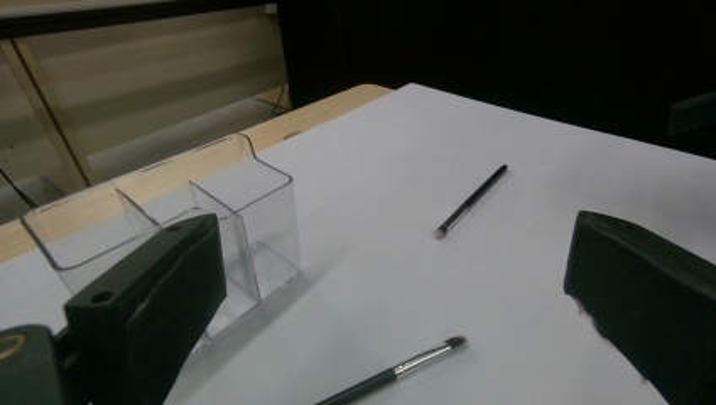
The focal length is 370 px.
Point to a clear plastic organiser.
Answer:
(230, 220)

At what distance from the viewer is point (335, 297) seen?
10.50 inches

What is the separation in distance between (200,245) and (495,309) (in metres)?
0.23

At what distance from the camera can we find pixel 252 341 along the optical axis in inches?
9.34

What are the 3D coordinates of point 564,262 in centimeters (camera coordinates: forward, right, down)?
(29.9, 16.9, 4.9)

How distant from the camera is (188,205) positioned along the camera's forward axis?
246mm

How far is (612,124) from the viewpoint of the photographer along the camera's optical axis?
0.91 m

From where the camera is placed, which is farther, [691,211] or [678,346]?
[691,211]

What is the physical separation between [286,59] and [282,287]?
4.072 ft

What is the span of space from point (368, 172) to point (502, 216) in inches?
5.71

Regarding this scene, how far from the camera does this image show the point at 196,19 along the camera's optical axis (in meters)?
1.40

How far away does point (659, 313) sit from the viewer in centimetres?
6.5

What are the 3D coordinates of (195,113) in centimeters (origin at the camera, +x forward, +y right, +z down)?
(154.2, -69.2, -37.4)

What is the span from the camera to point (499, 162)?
1.395 ft

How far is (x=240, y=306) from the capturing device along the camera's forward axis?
243 millimetres

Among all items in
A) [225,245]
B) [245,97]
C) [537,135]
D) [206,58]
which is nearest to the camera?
[225,245]

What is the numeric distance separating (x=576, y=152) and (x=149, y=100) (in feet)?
4.72

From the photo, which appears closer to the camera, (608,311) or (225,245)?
(608,311)
